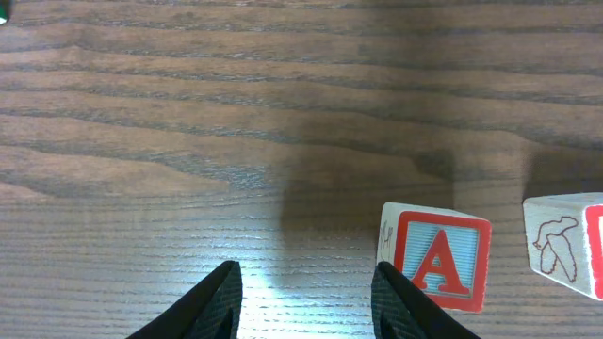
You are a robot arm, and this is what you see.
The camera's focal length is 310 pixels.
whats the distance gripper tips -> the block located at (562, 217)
9.1 cm
